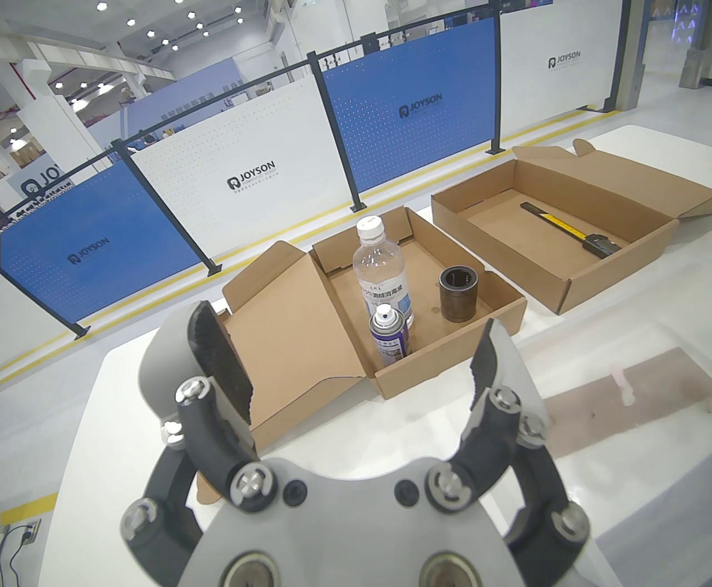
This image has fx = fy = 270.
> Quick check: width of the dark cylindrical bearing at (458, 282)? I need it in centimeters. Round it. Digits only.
5
